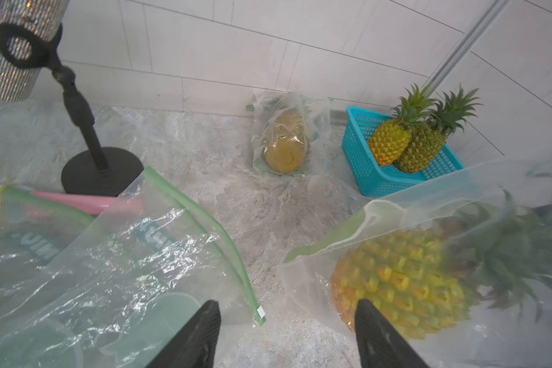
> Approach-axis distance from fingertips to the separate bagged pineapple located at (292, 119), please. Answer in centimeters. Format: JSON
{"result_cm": 39.4}
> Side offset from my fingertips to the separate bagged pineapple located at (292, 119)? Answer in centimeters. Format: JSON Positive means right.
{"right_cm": 0.7}
